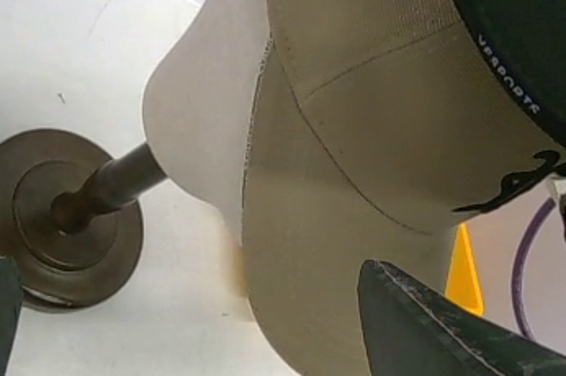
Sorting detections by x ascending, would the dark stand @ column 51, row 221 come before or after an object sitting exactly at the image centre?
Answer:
before
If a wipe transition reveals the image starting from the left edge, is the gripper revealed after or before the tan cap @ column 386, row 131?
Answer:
before
